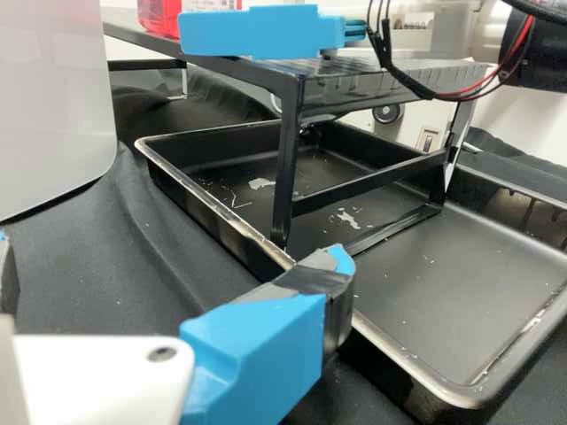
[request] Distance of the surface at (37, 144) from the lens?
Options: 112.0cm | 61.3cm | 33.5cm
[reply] 33.5cm
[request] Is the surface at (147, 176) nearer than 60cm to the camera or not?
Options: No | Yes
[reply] Yes
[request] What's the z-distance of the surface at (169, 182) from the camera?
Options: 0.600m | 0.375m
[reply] 0.375m
